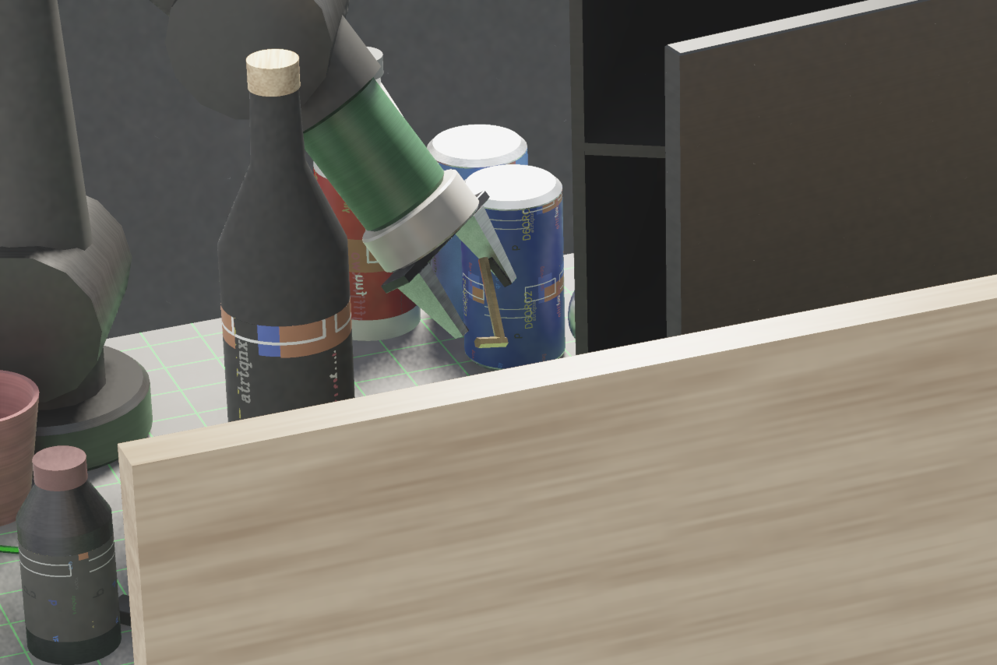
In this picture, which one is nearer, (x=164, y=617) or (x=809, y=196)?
(x=164, y=617)

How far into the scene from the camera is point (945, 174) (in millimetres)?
1916

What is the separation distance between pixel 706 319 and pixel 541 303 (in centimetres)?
64.4

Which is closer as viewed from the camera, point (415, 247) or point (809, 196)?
point (809, 196)

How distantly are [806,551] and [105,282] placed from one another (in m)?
0.878

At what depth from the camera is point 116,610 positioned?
2.230 meters

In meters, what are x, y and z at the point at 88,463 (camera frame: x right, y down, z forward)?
(-0.254, 0.081, 2.427)

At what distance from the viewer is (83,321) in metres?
2.385

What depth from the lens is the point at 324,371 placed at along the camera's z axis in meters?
2.287

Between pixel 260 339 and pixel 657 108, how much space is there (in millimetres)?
288

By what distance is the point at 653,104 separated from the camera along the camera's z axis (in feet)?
7.048

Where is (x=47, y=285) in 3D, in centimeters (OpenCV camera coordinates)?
(-27.3, -2.9, 237.7)

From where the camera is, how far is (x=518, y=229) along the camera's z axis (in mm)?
2493

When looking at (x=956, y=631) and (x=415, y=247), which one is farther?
(x=415, y=247)

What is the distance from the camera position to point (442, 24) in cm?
297.7

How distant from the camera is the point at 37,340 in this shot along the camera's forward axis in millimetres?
2394

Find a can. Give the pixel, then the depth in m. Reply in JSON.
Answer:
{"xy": [533, 262], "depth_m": 2.505}

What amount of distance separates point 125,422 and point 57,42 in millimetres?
245
